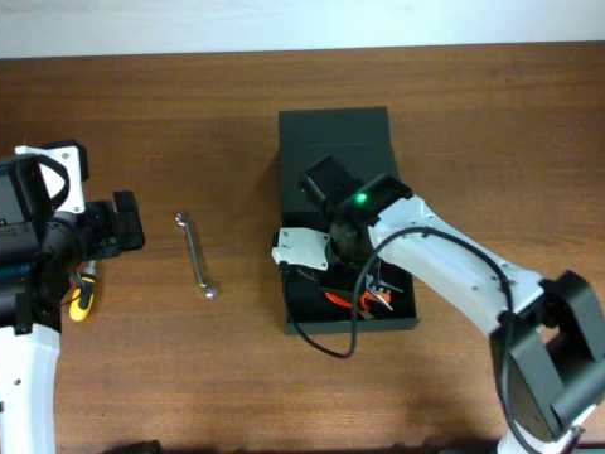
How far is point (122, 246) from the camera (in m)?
0.640
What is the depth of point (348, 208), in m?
0.613
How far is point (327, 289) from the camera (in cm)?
75.3
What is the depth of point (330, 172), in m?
0.687
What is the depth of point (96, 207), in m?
0.614
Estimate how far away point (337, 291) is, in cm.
75.5
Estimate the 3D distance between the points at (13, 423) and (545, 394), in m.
0.404
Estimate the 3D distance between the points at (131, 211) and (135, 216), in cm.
0.7
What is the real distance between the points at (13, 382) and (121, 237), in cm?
24.5
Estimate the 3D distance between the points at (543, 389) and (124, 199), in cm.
45.9
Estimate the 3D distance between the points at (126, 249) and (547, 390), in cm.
45.0
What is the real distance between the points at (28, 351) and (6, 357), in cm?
1.5
